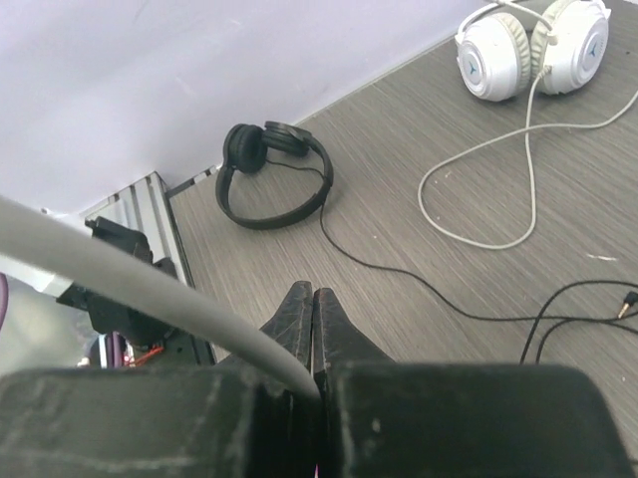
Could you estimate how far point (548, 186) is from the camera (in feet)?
1.502

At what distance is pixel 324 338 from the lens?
0.095m

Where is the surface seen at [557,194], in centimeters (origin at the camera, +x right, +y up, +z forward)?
(25.0, 4.6, 44.8)

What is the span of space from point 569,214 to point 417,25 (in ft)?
1.527

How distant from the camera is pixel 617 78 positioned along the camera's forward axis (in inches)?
20.55

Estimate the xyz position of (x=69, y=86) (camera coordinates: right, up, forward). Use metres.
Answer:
(-0.344, 0.211, 0.594)

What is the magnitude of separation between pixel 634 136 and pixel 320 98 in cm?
46.8

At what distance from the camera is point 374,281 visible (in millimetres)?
457

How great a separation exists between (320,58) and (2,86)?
452 millimetres

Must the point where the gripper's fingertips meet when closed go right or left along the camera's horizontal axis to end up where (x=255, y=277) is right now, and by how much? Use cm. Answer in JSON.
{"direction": "left", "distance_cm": 7.3}

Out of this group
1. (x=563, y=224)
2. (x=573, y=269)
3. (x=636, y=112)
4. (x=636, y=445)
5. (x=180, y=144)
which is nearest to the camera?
(x=636, y=445)

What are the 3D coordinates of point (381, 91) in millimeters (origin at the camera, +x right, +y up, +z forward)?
(95, 226, 659)

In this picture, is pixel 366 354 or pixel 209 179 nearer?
pixel 366 354

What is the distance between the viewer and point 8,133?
60.3 centimetres

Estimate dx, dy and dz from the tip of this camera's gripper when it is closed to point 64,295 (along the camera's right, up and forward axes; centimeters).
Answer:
(-22.7, -3.1, 23.8)

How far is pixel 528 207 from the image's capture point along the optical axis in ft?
1.475

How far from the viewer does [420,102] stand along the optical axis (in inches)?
24.16

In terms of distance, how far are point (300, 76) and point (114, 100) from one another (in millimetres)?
290

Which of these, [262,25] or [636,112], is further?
[262,25]

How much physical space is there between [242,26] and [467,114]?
1.133 feet

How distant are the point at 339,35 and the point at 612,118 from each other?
1.358ft

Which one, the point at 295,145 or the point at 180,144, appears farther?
the point at 180,144

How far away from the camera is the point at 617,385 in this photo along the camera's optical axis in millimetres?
327

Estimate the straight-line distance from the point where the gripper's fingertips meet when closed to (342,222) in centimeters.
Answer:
37.6

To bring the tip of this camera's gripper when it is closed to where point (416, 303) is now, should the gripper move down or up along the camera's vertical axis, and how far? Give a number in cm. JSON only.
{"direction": "down", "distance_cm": 4.4}

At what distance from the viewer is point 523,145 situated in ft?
1.652

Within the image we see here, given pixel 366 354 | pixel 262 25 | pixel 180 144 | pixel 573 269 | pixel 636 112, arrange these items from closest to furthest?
1. pixel 366 354
2. pixel 573 269
3. pixel 636 112
4. pixel 262 25
5. pixel 180 144
